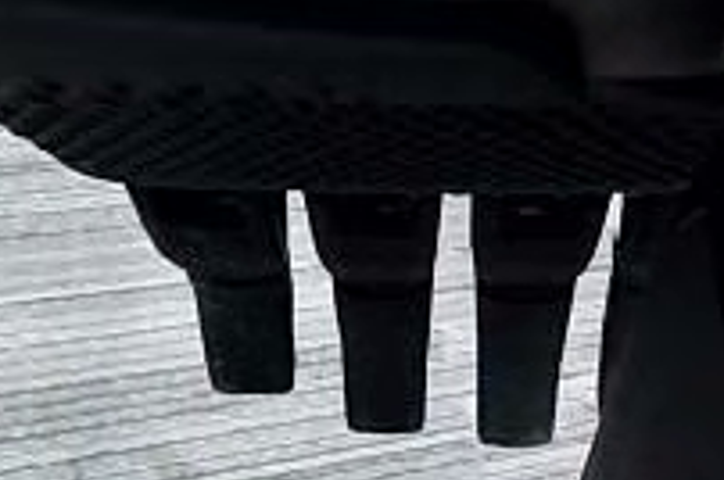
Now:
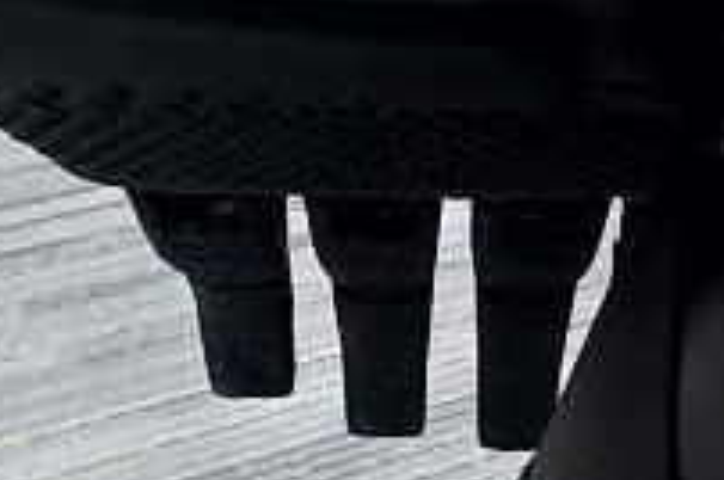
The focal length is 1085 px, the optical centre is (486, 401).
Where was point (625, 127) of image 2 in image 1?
on the gripper
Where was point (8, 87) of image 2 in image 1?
on the gripper
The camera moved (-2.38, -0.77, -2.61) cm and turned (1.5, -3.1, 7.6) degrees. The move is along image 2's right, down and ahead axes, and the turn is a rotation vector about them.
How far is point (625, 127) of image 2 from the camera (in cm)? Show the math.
In image 1: it moves with the camera, so can't triangulate
Depth by eye ≈ 6.6 cm
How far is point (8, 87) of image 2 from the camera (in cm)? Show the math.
In image 1: it moves with the camera, so can't triangulate
Depth by eye ≈ 6.5 cm
